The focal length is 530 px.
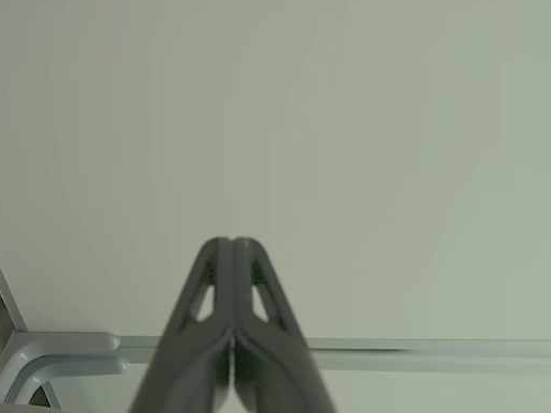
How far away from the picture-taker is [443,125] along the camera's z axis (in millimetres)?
605

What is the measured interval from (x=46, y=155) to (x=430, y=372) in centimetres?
63.8

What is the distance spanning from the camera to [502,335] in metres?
0.802

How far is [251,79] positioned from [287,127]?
71 millimetres

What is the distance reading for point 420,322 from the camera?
2.577 ft

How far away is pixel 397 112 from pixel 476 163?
0.376ft

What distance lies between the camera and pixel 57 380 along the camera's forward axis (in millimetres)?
881

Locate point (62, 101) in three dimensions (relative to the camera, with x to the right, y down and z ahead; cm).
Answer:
(-25.1, -12.6, 60.1)

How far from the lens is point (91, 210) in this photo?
690mm

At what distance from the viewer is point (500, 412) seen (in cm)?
86.2

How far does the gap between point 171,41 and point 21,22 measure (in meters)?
0.166

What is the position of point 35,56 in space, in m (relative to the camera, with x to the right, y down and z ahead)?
(-0.270, -0.172, 0.570)

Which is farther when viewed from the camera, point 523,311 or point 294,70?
point 523,311

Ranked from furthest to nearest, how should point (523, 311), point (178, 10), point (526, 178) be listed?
point (523, 311), point (526, 178), point (178, 10)

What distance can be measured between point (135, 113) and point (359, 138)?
26.4 cm

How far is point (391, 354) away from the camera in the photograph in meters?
0.805

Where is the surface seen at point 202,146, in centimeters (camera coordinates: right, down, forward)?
(-8.8, -7.4, 63.5)

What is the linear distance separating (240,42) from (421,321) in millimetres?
479

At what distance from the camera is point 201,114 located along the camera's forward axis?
61.3cm

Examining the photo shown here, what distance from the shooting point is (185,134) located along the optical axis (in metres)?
0.627

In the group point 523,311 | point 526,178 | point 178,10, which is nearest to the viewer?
point 178,10

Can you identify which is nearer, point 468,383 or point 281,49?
point 281,49

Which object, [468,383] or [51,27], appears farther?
[468,383]
